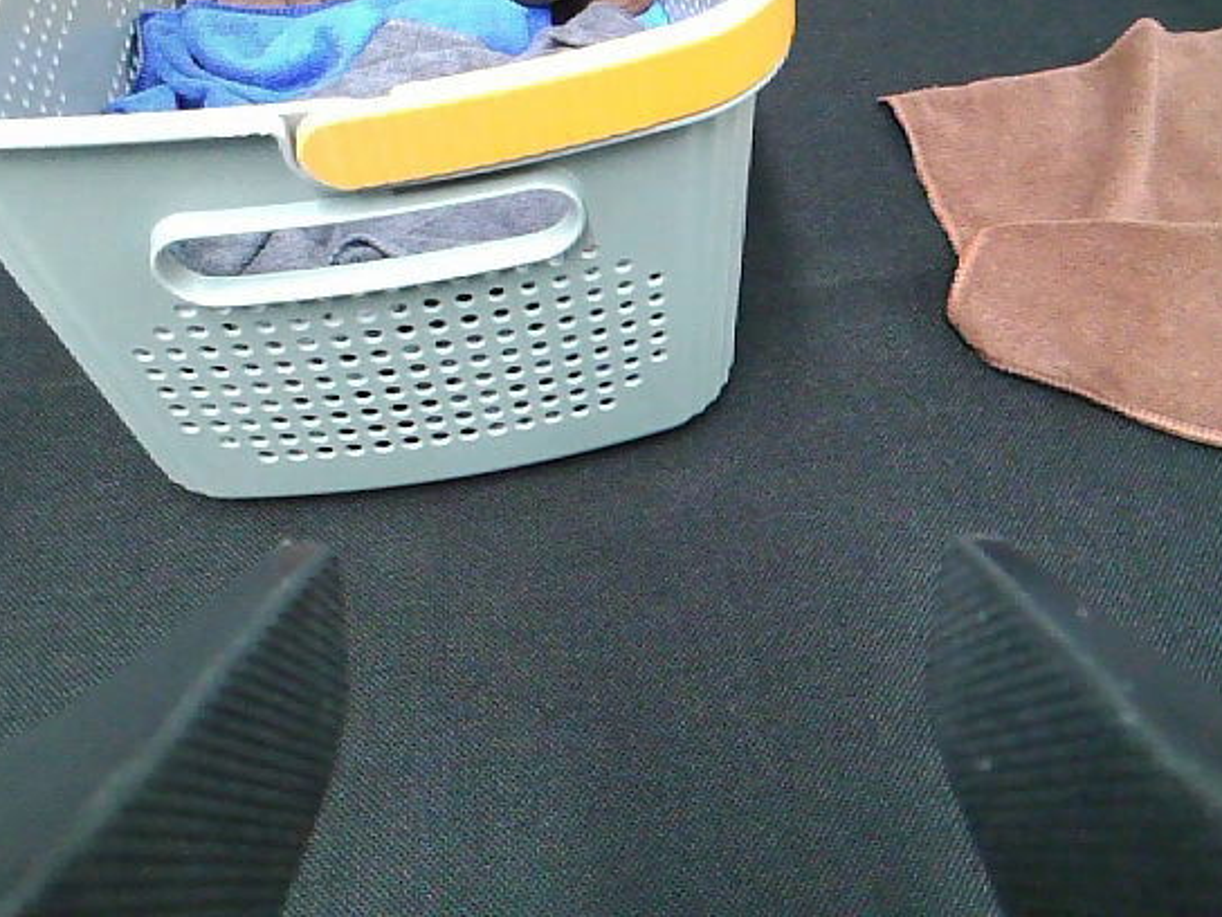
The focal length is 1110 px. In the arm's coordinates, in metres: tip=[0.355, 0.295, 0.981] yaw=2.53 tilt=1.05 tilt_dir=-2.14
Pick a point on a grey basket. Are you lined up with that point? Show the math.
Grey basket: pixel (436, 347)
Spot straight below the gripper: below the image
Offset right in the image ≈ -0.072 m
Offset up in the image ≈ 0.172 m
Image right, in the arm's axes = (cos(yaw), sin(yaw)) = (cos(2.53), sin(2.53)) = (-0.819, 0.574)
Image up, in the arm's axes = (-sin(yaw), cos(yaw)) = (-0.574, -0.819)
Move = offset right × image right + offset up × image up = -0.072 × (-0.819, 0.574) + 0.172 × (-0.574, -0.819) = (-0.040, -0.182) m
Goal = tip + move = (0.355, 0.295) + (-0.040, -0.182) = (0.315, 0.113) m
Distance to move = √((-0.040)² + (-0.182)²) = 0.186 m
Lined up (within 0.02 m)? 0.186 ≥ 0.02, so no
